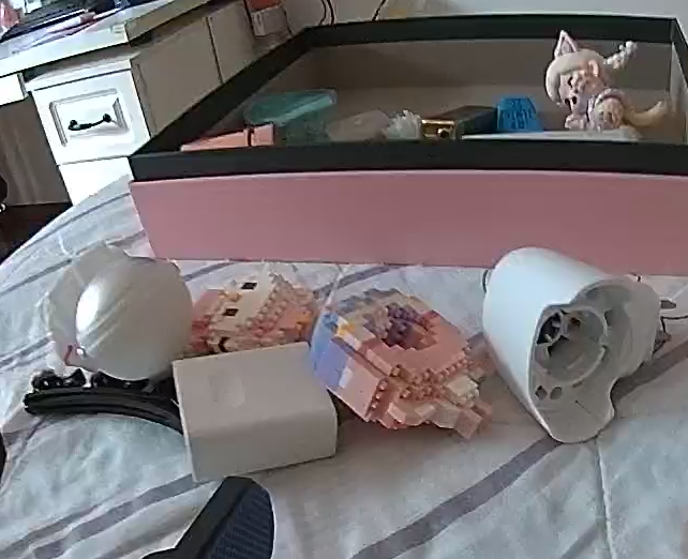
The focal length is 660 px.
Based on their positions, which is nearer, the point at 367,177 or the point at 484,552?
the point at 484,552

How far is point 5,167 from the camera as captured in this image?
2.244 m

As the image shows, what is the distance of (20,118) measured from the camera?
82.40 inches

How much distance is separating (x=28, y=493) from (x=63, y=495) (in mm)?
18

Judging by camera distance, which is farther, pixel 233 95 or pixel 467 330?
pixel 233 95

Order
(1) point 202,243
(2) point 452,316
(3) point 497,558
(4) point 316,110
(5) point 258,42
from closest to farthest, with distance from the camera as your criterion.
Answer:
(3) point 497,558 → (2) point 452,316 → (1) point 202,243 → (4) point 316,110 → (5) point 258,42

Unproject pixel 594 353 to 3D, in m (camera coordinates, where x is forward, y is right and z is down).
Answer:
(0.197, 0.078, 0.023)

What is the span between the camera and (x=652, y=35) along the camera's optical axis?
1.309 feet

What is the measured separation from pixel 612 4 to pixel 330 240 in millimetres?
1230

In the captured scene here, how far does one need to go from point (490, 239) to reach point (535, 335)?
0.091 meters

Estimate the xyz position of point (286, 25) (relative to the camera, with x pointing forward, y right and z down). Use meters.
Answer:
(1.467, -0.154, -0.588)

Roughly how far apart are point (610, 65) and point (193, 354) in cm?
27.5

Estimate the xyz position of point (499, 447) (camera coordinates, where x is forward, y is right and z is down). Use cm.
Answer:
(19.8, 4.8, 5.3)

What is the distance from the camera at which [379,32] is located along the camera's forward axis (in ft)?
1.547

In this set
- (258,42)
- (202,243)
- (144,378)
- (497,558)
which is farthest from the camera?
(258,42)

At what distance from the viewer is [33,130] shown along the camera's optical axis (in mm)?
2102

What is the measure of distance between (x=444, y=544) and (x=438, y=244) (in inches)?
5.63

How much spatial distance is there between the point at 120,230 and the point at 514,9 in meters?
1.203

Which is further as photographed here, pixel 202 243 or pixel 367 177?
pixel 202 243

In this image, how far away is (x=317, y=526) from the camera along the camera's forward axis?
0.187 m

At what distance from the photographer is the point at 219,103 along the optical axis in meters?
0.391

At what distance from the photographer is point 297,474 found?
20.6 cm

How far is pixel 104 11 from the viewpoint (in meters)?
1.342
